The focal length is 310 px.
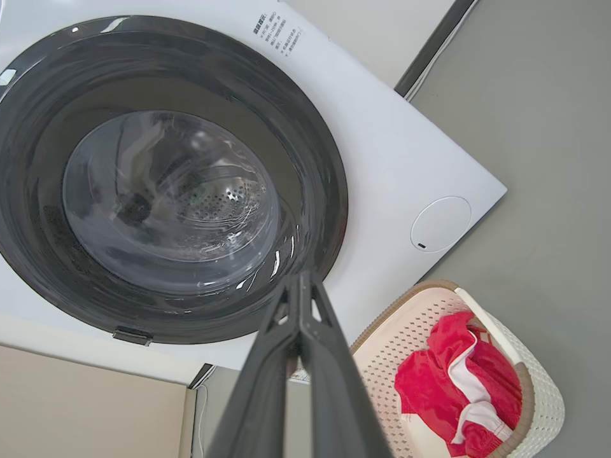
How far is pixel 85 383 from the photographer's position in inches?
56.47

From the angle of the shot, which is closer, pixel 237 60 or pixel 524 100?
pixel 237 60

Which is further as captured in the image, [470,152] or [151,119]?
[470,152]

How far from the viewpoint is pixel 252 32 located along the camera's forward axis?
1.246ft

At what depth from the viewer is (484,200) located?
1.925ft

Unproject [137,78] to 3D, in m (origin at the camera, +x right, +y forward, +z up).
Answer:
(-0.195, 0.368, 0.175)

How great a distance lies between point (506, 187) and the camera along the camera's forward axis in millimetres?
595

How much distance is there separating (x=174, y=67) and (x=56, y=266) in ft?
1.155

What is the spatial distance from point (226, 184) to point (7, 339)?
5.138 ft

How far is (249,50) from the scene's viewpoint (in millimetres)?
376

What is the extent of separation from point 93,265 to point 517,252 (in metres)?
0.704

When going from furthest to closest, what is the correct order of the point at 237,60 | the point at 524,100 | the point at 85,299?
the point at 524,100 → the point at 85,299 → the point at 237,60

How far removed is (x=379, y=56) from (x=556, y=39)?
0.485 m

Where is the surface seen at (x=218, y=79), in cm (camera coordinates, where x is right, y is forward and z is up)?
(-10.4, 38.5, 17.8)

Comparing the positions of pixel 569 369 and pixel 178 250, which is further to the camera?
pixel 178 250

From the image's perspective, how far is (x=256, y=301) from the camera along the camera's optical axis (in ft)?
1.854

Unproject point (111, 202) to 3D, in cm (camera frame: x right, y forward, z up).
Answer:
(-29.6, 47.1, 4.0)

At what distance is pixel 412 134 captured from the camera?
492 millimetres

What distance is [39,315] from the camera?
525 mm

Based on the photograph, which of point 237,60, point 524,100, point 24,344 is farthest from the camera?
point 24,344

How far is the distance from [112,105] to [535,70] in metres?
0.785

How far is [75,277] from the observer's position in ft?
1.580

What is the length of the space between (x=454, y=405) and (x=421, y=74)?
1000 millimetres
